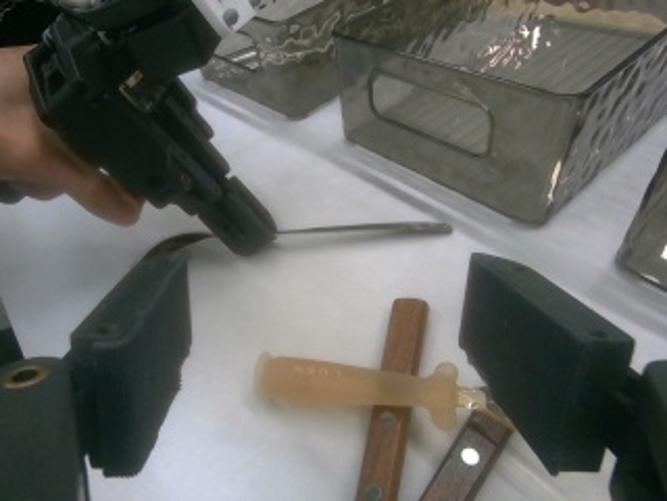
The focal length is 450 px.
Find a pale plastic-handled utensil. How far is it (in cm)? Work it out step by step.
Position in the image: (292, 380)
Edges: (260, 363), (485, 402)
Size in the image = √((485 - 260)² + (402 - 363)²) = 228 px
True size ≈ 8.8 cm
Depth = focal length · true size / size in the image = 450 · 8.8 / 228 = 17.4 cm
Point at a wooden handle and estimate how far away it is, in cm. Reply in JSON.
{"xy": [390, 418], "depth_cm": 17.1}
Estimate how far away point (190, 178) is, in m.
0.22
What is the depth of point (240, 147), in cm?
34.6
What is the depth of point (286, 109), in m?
0.36
